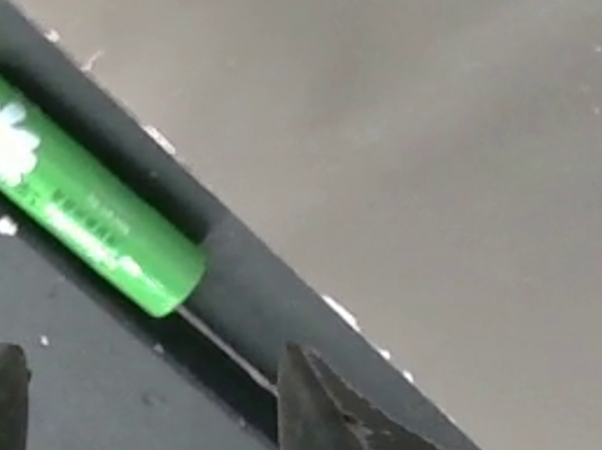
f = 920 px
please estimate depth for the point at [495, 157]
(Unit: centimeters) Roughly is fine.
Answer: 18
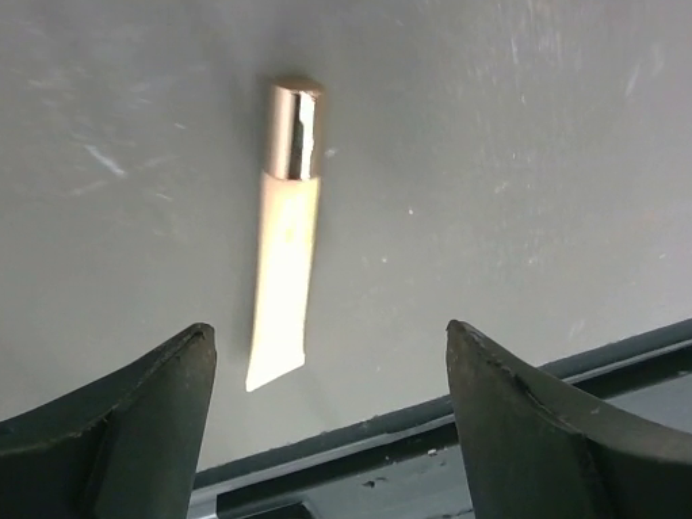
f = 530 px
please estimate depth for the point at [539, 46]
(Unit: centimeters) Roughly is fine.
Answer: 18
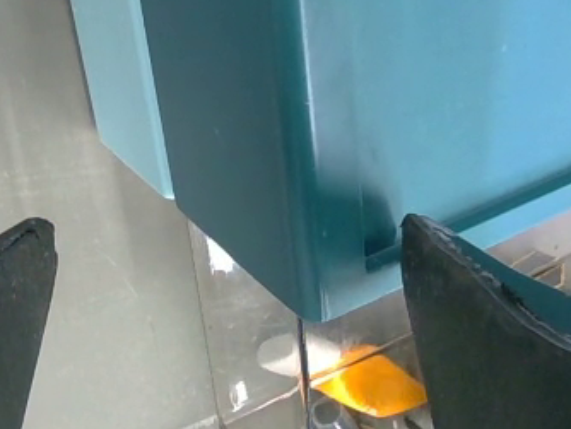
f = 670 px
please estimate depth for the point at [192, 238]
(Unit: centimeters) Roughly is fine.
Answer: 32
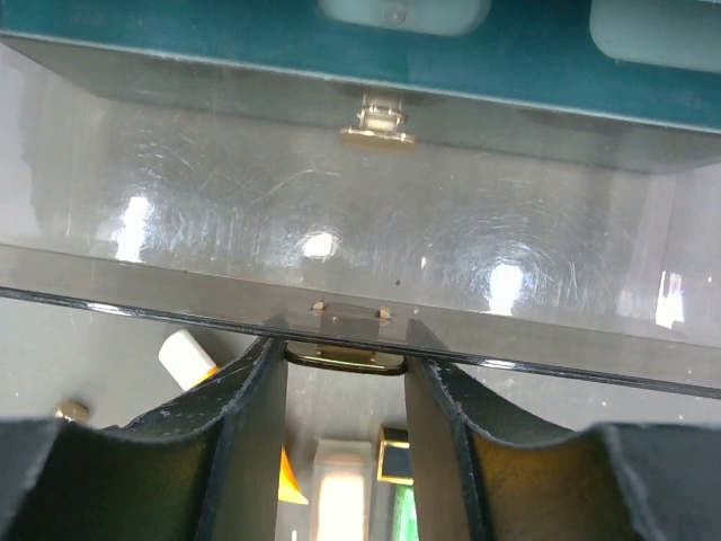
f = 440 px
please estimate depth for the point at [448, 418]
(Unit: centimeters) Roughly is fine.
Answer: 8
